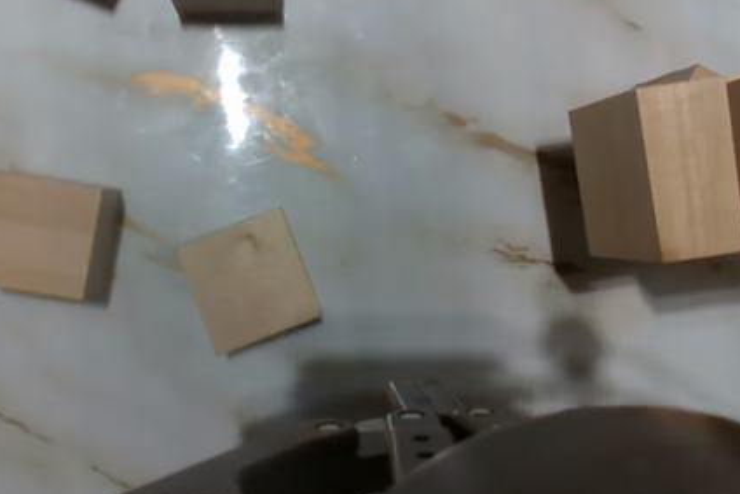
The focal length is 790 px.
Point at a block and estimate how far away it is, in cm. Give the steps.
Position in the image: (241, 262)
Edge pixels: (229, 228), (270, 338)
Apparent span = sqrt((270 - 229)^2 + (338 - 228)^2) = 117 px
Physical span ≈ 4.9 cm
Depth = focal length * physical span / apparent span = 790 * 4.9 / 117 = 33.1 cm
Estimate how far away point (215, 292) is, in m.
0.331
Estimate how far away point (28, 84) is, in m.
0.377
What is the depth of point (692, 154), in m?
0.266
